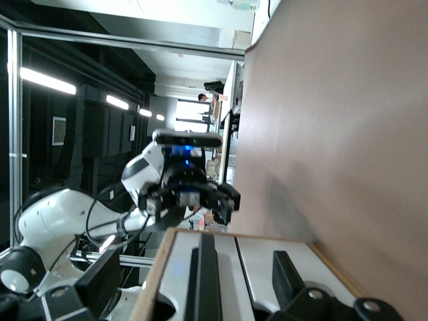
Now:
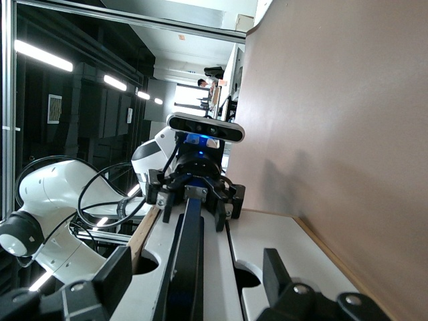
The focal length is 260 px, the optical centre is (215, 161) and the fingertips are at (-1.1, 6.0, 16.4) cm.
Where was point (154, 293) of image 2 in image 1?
out of view
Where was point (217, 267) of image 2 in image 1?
[235, 304]
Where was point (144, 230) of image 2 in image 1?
[158, 270]
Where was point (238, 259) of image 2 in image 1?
[256, 299]
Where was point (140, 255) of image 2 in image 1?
[155, 299]
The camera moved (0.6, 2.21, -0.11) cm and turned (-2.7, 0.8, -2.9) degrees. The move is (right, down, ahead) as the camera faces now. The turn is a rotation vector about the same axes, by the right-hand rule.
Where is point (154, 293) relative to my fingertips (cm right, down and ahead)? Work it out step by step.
In image 1: out of view, so can't triangulate
Depth ≈ 16.8 cm
Right of the camera = (x - centre x) × depth / focal length = (154 - 215) × 16.8 / 260 = -3.9 cm
Down from the camera = (y - centre y) × depth / focal length = (293 - 161) × 16.8 / 260 = 8.5 cm
Offset = (right, down, depth) - fingertips = (-3.9, 8.5, 16.8) - (-1.1, 6.0, 16.4) = (-2.8, 2.5, 0.4) cm
Would closing now pinch that exact spot? no
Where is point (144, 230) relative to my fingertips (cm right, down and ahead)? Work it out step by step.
In image 1: (158, 270)
Lens distortion: small
Corrected for the turn = (158, 270) rotated by (2.7, -0.8, 2.9) degrees = (150, 253)
Disparity in y = 253 - 230 = 23 px
Pixels from centre = 253 - 161 = 92 px
Depth = (focal length × move down - pixels from centre × move ahead) / disparity = (260 × 2.21 - 92 × (-0.11)) / 23 = (574.6 - (-10.12)) / 23 = 584.72 / 23 = 25.4 cm
Right of the camera = (x - centre x) × depth / focal length = (144 - 215) × 25.4 / 260 = -6.9 cm
Down from the camera = (y - centre y) × depth / focal length = (230 - 161) × 25.4 / 260 = 6.7 cm
Offset = (right, down, depth) - fingertips = (-6.9, 6.7, 25.4) - (-1.1, 6.0, 16.4) = (-5.8, 0.7, 9.0) cm
Would closing now pinch that exact spot? no
